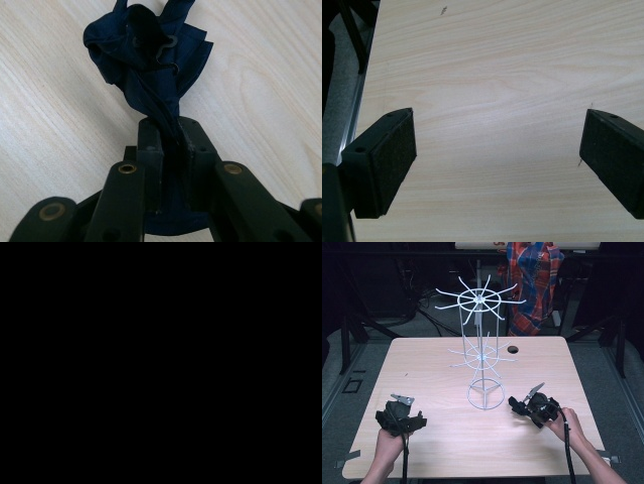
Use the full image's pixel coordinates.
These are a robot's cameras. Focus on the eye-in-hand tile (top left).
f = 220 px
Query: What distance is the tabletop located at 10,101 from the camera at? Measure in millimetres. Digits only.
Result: 122
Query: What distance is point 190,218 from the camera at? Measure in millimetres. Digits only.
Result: 92
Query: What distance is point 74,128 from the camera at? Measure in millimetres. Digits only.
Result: 129
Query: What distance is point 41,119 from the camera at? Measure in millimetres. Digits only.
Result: 125
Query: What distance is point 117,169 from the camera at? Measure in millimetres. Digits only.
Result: 71
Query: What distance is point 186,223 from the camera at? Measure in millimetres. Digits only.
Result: 92
